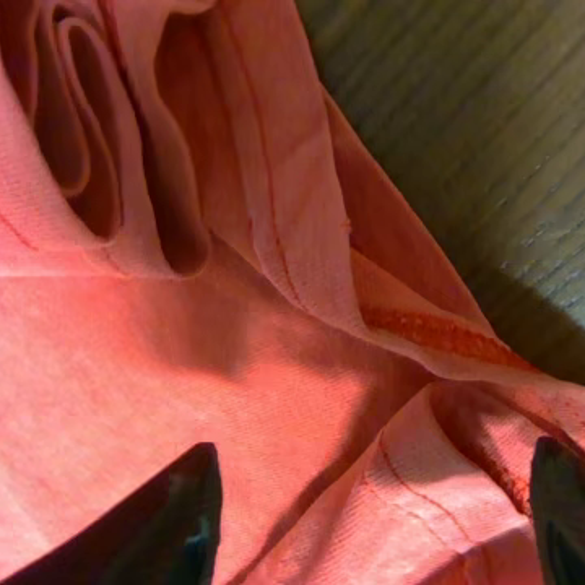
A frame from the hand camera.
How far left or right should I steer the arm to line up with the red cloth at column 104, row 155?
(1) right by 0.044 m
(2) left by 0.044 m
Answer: 2
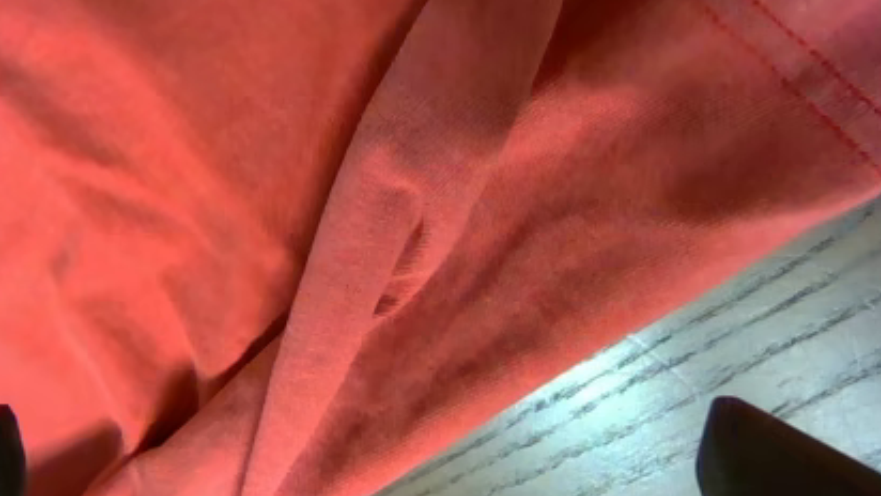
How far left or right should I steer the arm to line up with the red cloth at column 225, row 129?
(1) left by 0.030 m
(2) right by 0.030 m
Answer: 1
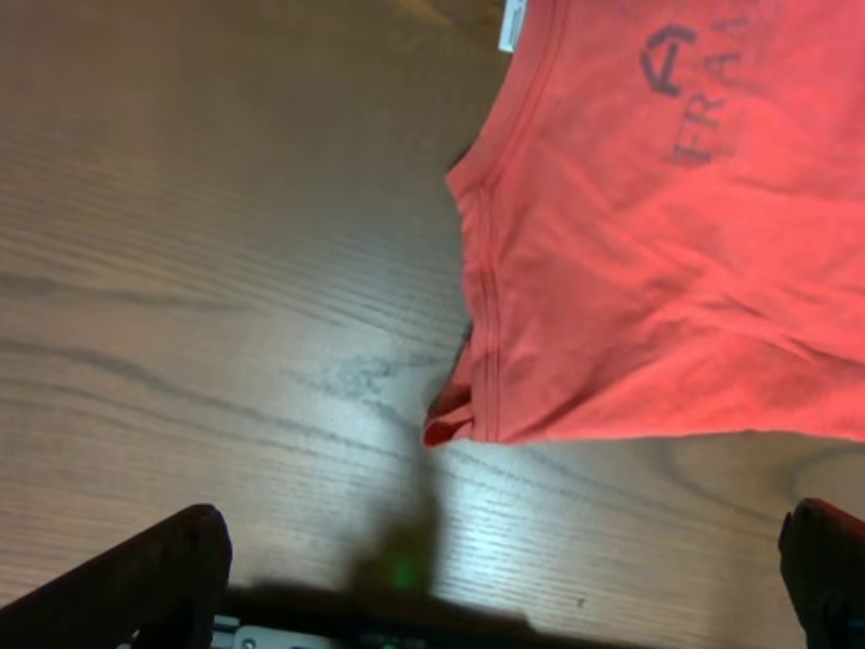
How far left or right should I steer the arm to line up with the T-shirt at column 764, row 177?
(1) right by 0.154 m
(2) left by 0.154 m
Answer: 1
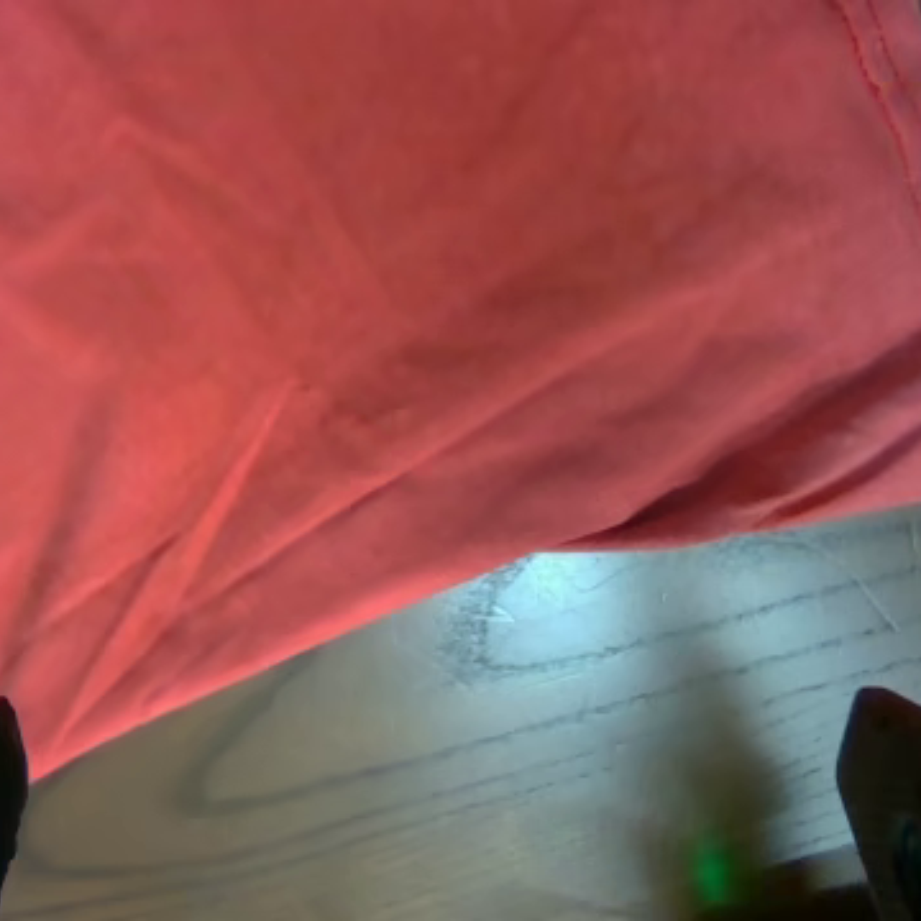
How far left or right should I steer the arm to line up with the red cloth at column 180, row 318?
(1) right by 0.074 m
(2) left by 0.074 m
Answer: 2
